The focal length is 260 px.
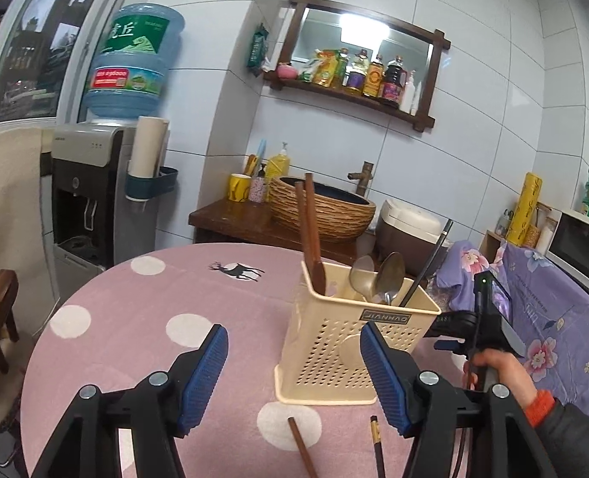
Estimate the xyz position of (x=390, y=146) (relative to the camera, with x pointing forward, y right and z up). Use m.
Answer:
(1.071, 0.427, 0.420)

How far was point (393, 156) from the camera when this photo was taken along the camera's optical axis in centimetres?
108.2

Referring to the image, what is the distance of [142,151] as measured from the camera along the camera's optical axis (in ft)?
1.89

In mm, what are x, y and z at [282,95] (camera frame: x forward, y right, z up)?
(1061, -54, 653)

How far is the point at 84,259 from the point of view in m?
0.63

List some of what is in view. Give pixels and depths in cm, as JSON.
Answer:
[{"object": "cream caddy", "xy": [336, 352], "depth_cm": 22.8}, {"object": "black chopstick", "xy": [428, 264], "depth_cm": 27.5}, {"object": "brown chopstick", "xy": [310, 468], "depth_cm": 17.7}, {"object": "pink dotted table", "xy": [131, 314], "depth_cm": 31.1}, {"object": "dark chopstick", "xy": [379, 463], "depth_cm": 18.7}]

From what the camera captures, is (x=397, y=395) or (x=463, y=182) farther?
(x=463, y=182)

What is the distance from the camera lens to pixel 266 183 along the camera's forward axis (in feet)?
3.44

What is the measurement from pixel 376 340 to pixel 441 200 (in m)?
1.23

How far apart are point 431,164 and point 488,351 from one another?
1.05 metres

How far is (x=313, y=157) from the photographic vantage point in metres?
1.13

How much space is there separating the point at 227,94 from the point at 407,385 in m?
0.92

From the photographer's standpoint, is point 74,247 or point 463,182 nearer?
point 74,247

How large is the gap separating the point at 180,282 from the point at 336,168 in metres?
0.90

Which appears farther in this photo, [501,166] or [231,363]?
[501,166]

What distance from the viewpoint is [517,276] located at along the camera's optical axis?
78.4cm

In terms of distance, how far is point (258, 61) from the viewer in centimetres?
77.6

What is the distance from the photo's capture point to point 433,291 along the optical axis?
2.474 ft
